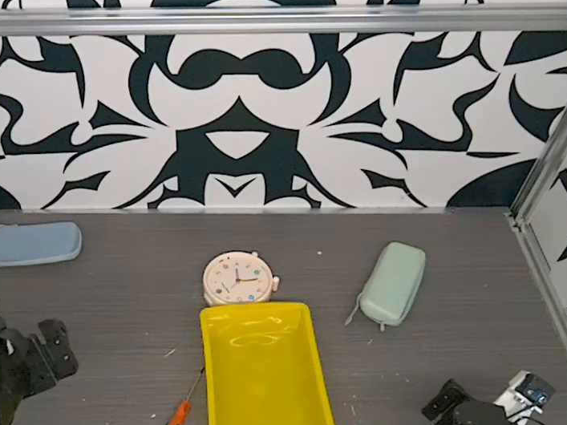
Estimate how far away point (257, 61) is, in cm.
103.1
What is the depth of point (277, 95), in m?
1.078
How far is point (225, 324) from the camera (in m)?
1.045
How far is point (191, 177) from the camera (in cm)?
122.0
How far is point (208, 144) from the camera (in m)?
1.162
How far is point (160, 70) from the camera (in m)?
1.045
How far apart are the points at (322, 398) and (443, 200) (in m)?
0.602
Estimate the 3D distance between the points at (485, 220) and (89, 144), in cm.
81.3
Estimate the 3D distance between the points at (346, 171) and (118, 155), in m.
0.451
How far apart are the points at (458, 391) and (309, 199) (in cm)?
57.1
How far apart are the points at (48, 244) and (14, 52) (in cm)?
34.1
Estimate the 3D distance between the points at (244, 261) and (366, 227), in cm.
29.2
